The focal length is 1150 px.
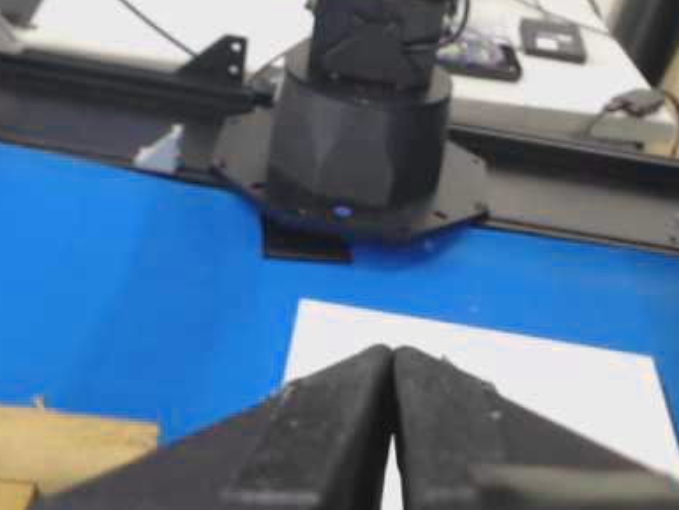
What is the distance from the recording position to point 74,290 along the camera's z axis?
1.799ft

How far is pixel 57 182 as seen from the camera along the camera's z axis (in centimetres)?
63.3

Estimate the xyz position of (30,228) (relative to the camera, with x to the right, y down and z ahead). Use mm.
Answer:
(-155, -13, 589)

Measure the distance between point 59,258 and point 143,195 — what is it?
0.080 m

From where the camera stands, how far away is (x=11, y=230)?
0.585m

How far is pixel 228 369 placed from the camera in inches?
20.11

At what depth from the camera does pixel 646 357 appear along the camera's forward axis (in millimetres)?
583

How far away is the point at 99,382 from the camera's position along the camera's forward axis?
493 mm

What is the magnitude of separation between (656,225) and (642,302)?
97 mm

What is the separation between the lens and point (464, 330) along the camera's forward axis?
0.579 metres

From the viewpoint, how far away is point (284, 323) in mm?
547

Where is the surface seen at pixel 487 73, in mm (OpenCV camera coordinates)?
(128, -157, 996)

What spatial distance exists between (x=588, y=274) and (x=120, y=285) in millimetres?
262

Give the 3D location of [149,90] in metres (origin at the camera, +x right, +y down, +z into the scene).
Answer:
(-0.120, -0.104, 0.740)

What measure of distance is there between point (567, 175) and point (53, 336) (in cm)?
37.9

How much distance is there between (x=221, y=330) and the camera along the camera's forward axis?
536mm

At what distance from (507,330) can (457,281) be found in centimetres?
4.6
